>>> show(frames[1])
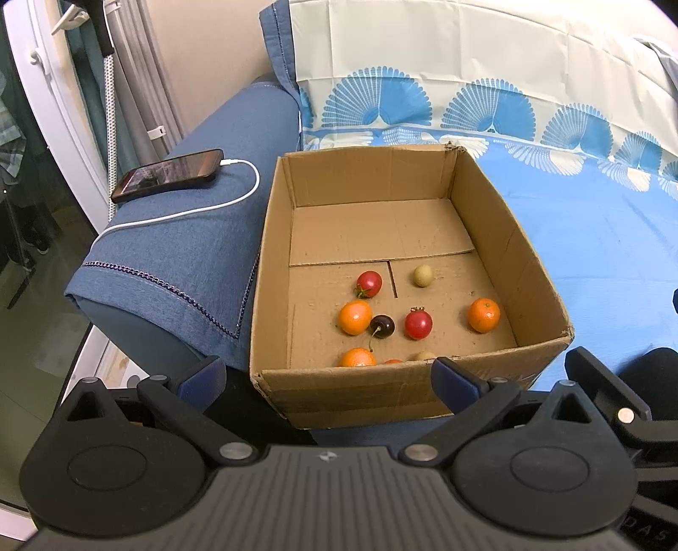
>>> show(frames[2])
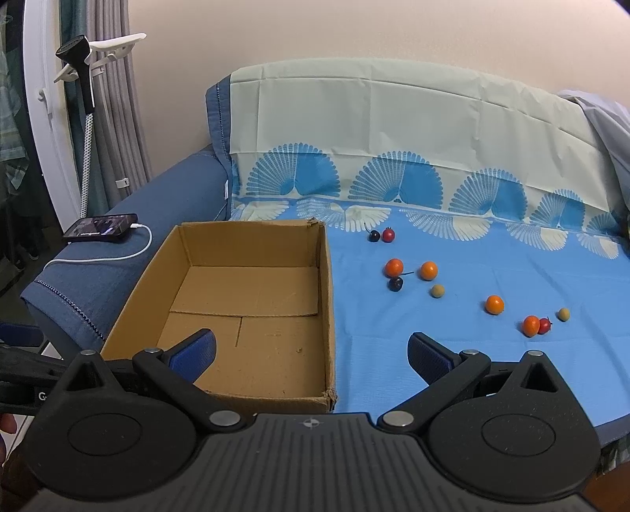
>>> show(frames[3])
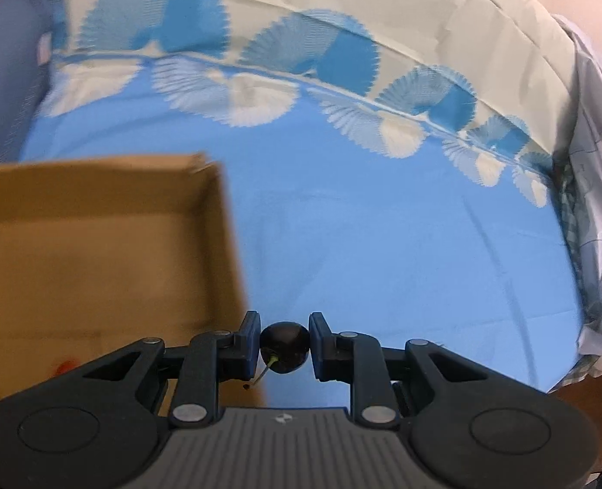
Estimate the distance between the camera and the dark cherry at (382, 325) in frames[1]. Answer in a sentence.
The camera is separated from the dark cherry at (382, 325) in frames[1] by 0.338 m.
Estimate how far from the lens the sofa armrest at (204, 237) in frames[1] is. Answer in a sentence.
The estimated depth of the sofa armrest at (204, 237) in frames[1] from the camera is 0.327 m.
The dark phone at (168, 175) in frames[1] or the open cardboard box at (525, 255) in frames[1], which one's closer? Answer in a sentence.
Between the open cardboard box at (525, 255) in frames[1] and the dark phone at (168, 175) in frames[1], the one that comes first in depth is the open cardboard box.
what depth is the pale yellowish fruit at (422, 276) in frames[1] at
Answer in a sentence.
The distance from the camera to the pale yellowish fruit at (422, 276) in frames[1] is 0.382 m.
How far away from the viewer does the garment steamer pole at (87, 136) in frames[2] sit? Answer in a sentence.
The garment steamer pole at (87, 136) in frames[2] lies at roughly 0.637 m from the camera.
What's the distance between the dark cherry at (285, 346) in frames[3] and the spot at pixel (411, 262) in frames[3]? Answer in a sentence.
Taking depth into account, the dark cherry at (285, 346) in frames[3] and the spot at pixel (411, 262) in frames[3] are 0.420 m apart.
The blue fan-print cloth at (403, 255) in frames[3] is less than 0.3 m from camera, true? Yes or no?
no
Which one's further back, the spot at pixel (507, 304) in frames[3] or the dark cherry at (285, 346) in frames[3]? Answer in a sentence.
Of the two, the spot at pixel (507, 304) in frames[3] and the dark cherry at (285, 346) in frames[3], the farther is the spot at pixel (507, 304) in frames[3].
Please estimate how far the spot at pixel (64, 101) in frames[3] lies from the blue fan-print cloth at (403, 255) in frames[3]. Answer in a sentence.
The Euclidean distance from the spot at pixel (64, 101) in frames[3] to the blue fan-print cloth at (403, 255) in frames[3] measures 0.622 m.
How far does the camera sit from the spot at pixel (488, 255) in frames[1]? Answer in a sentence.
The spot at pixel (488, 255) in frames[1] has a depth from the camera of 0.388 m.
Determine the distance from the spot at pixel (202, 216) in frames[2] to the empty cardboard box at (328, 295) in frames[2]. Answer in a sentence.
The Euclidean distance from the spot at pixel (202, 216) in frames[2] to the empty cardboard box at (328, 295) in frames[2] measures 0.452 m.
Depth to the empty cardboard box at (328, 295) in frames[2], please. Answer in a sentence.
From the lens, the empty cardboard box at (328, 295) in frames[2] is about 0.372 m away.
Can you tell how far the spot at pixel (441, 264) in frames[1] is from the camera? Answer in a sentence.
Relative to the camera, the spot at pixel (441, 264) in frames[1] sits at a depth of 0.414 m.
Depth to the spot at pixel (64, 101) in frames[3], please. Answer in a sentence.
The spot at pixel (64, 101) in frames[3] lies at roughly 0.384 m from the camera.
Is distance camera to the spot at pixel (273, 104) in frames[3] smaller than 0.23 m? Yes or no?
no
